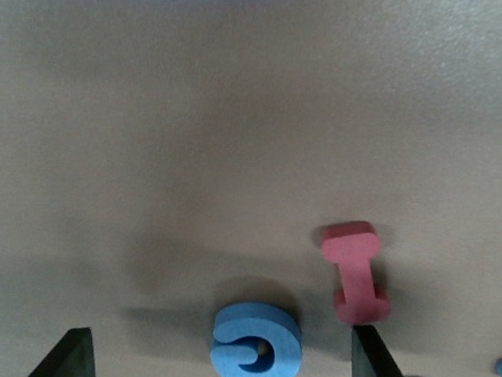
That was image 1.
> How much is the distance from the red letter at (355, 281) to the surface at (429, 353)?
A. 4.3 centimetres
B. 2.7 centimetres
A
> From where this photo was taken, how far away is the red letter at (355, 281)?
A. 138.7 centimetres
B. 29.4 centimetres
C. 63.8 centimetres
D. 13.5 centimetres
D
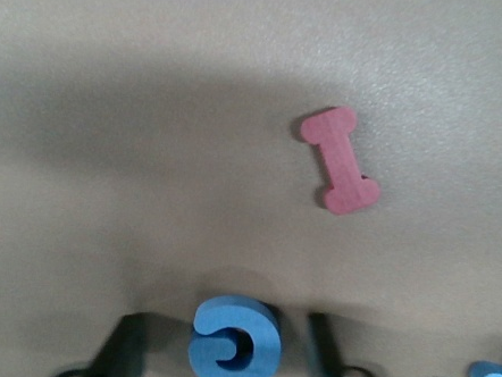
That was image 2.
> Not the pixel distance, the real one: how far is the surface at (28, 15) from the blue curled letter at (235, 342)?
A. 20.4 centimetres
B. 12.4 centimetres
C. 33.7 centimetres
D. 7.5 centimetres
B
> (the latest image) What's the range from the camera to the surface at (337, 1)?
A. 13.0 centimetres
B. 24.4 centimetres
A
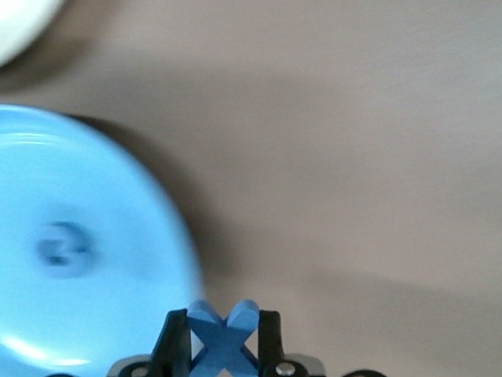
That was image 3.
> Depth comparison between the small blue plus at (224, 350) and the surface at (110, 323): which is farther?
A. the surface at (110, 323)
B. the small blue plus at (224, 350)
A
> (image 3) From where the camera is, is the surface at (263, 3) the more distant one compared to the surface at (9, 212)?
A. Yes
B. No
B
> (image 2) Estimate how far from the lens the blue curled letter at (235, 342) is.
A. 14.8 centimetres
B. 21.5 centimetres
A
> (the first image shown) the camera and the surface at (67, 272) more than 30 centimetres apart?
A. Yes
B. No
B
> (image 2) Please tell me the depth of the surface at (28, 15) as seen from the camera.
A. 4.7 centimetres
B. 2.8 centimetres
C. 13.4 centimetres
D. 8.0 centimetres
C
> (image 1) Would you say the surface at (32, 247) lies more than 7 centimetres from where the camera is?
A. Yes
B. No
A
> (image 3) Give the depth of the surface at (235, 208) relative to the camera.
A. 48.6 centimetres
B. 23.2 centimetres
B
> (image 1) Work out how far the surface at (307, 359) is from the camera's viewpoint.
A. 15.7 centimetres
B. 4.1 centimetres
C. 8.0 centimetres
A
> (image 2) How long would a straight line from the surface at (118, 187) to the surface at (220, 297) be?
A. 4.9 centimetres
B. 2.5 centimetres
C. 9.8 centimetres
A
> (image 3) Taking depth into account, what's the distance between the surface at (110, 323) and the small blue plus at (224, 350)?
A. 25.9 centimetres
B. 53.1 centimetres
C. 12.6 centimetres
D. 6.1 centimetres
C
